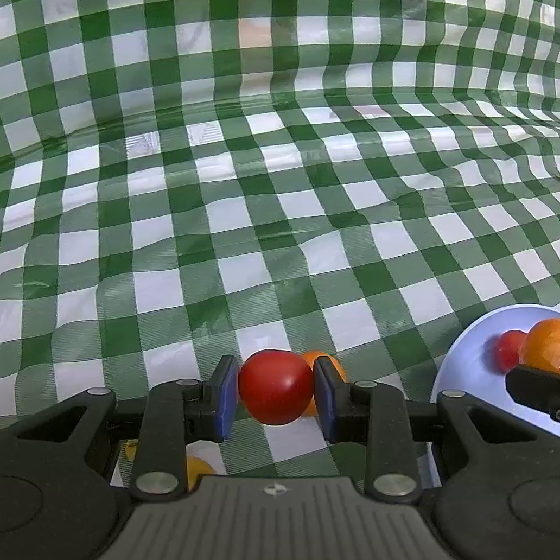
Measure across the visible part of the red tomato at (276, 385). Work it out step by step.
Actual size ≈ 2.8 cm
Edge pixels: (276, 350), (276, 424)
Size in the image = 424 − 350 = 74 px
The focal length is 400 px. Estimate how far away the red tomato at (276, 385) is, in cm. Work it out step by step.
Depth = focal length × actual size / size in the image = 400 × 2.8 / 74 = 15.1 cm
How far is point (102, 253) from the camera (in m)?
0.291
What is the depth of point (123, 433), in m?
0.089
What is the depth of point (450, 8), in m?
0.380
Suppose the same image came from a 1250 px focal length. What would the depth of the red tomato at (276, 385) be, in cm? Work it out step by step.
Depth = focal length × actual size / size in the image = 1250 × 2.8 / 74 = 47.3 cm
